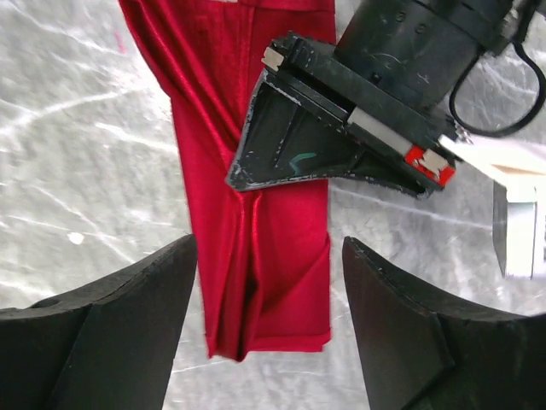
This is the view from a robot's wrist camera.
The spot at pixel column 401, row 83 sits 13.9 cm from the camera.
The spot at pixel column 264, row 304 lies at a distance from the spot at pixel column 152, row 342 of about 14.1 cm.
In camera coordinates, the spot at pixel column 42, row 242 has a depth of 23.7 cm.
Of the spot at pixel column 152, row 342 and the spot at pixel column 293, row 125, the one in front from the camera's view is the spot at pixel column 152, row 342.
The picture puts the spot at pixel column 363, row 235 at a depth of 24.2 cm.
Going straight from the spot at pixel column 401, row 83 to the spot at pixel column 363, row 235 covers 12.6 cm.
